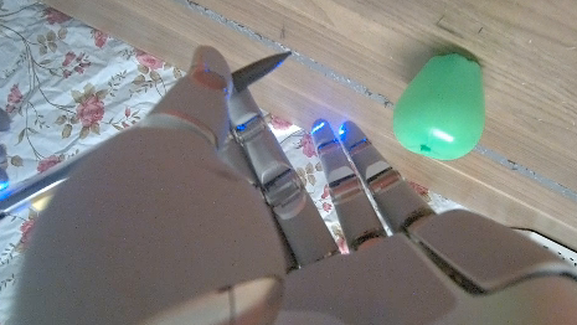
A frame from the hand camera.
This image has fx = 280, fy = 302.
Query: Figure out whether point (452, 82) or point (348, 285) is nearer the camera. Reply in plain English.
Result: Point (348, 285) is closer.
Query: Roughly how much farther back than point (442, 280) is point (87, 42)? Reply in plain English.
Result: Point (87, 42) is 0.572 m farther back.
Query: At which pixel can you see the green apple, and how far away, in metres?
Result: (441, 107), 0.196 m
